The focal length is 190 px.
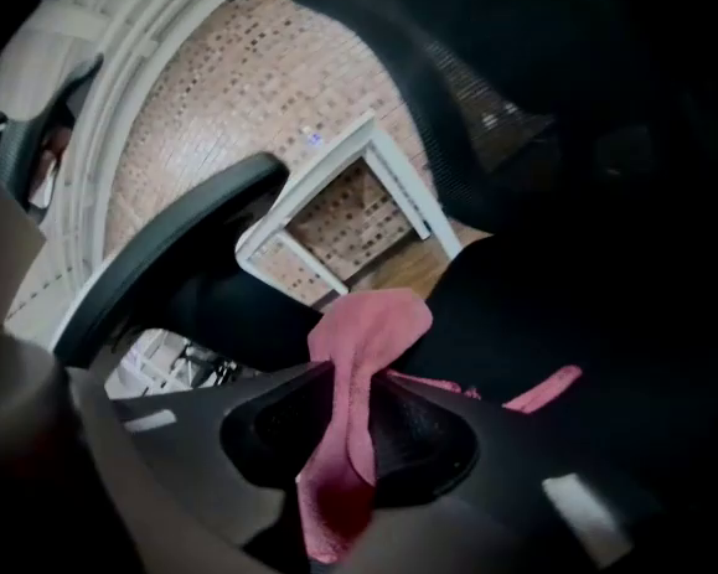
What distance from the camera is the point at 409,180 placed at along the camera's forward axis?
0.593m

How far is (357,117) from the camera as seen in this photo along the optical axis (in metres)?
0.858

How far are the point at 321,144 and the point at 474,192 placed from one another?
0.931m

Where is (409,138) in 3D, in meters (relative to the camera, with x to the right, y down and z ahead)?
(0.320, -0.910, 0.934)

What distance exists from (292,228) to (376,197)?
61.1 centimetres

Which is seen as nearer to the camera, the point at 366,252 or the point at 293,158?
the point at 293,158

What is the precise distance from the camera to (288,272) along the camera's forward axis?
1398mm

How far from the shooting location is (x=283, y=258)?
1.329 meters

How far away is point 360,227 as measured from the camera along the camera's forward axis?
4.073 ft

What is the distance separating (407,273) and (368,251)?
34.8 centimetres

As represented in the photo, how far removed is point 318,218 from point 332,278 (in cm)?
45.8

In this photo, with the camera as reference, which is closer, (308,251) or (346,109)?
(346,109)

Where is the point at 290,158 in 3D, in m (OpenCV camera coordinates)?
(-0.423, -0.797, 0.968)

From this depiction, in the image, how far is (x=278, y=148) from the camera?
92.4 centimetres

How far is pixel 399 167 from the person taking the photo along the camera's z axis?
57.0 cm

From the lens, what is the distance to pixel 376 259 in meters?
1.381

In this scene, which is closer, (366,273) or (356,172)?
(356,172)

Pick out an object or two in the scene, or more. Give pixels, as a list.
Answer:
- pink cloth (370, 326)
